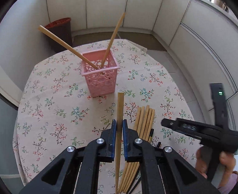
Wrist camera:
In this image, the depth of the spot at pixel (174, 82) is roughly 0.321 metres.
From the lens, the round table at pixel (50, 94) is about 0.248 metres away.
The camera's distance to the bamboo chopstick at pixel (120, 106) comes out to 0.113 metres.
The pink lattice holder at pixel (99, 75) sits 0.189 metres from the camera.
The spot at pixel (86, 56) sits 0.207 metres from the camera.
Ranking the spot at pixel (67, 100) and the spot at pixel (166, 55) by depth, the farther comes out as the spot at pixel (166, 55).
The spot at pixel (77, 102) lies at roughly 0.247 metres from the camera.
